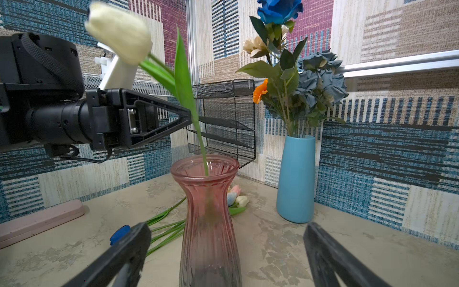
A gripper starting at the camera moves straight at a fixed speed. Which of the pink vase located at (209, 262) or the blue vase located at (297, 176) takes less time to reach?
The pink vase.

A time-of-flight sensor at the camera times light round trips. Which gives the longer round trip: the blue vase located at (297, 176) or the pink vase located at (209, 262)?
The blue vase.

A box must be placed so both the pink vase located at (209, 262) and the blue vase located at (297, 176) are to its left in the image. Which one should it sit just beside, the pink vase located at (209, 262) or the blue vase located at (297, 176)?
The blue vase.

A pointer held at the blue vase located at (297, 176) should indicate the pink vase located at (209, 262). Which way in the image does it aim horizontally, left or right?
Left.

